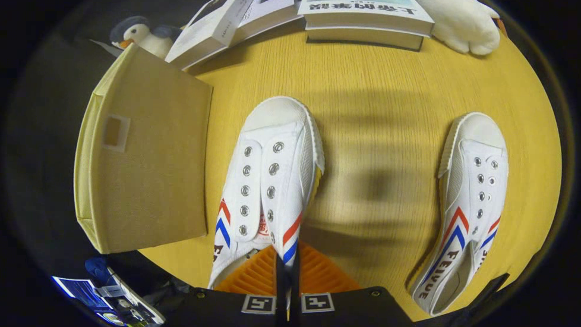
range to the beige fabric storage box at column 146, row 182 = 6.7 inches
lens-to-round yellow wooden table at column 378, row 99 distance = 7.9 inches
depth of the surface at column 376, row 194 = 7.6 inches
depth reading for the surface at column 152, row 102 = 7.1 inches
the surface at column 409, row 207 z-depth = 7.1 inches
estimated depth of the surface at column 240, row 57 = 10.9 inches
